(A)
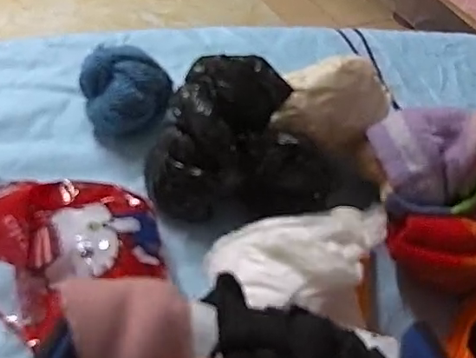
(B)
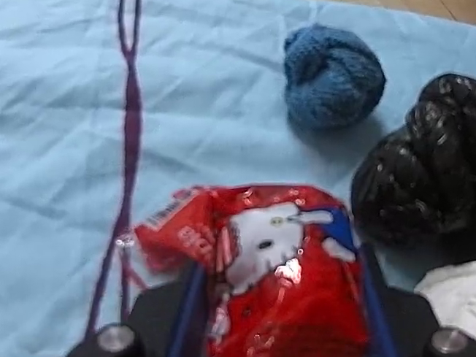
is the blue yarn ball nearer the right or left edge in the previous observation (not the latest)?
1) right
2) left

2

